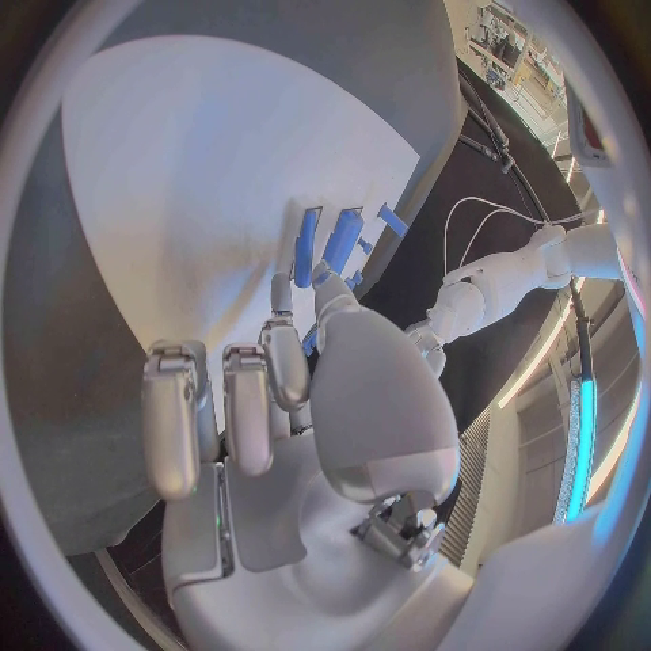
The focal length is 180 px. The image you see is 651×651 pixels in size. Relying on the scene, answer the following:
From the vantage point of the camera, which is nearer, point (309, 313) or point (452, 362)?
point (309, 313)

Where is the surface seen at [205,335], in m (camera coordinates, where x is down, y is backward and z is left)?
(0.006, -0.121, 0.084)

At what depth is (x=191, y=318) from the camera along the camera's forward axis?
100mm

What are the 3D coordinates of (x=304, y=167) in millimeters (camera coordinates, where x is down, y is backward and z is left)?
(-78, -97, 9)

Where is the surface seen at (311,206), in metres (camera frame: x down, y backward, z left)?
(-0.071, -0.126, 0.006)

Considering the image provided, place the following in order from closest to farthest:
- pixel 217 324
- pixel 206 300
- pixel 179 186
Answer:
pixel 179 186
pixel 206 300
pixel 217 324

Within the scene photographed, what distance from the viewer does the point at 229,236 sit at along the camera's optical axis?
0.09 metres

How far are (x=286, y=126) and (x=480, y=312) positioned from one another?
0.38 m

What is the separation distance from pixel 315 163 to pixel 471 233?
27.32 inches

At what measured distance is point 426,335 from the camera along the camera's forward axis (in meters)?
0.35

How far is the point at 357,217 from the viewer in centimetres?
13.7

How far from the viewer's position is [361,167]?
13.9 centimetres

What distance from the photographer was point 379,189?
0.19 metres

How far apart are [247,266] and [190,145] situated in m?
0.07

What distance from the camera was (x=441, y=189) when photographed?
1.634 feet

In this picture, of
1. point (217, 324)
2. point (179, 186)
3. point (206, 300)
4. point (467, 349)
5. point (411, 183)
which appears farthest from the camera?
point (467, 349)

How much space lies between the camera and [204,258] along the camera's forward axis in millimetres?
84

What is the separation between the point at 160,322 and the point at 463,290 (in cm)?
41.1

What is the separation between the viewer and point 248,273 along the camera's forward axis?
12.2 cm

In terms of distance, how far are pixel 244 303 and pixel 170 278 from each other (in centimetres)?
6.8

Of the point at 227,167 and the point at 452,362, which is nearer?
the point at 227,167

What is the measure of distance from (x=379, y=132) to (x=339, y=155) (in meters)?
0.05

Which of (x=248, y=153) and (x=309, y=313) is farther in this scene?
(x=309, y=313)
